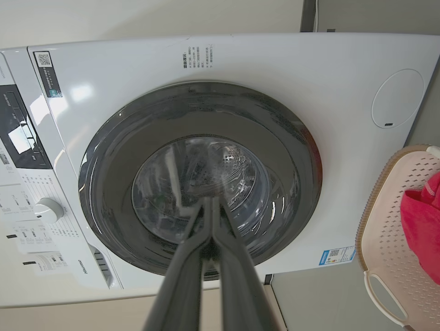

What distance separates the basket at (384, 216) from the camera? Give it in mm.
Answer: 415 mm
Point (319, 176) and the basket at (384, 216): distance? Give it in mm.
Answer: 136 mm
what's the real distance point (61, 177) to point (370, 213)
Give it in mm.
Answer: 570 mm
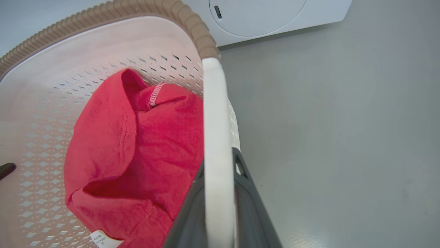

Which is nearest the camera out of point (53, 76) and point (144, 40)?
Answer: Point (144, 40)
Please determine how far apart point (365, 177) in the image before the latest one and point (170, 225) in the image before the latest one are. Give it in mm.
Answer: 436 mm
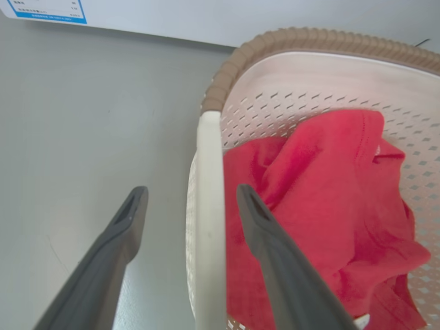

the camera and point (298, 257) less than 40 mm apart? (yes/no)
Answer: No
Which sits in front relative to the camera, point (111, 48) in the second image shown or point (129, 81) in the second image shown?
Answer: Point (111, 48) in the second image shown
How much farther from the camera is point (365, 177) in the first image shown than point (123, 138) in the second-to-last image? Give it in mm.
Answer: 320 mm
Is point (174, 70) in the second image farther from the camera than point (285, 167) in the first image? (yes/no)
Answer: No
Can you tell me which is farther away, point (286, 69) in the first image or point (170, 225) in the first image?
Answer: Point (170, 225) in the first image
